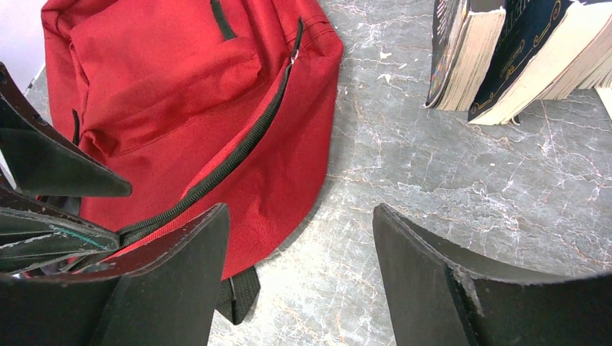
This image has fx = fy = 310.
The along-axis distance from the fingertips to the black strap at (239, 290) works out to 23mm.
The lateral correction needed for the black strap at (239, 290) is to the left.
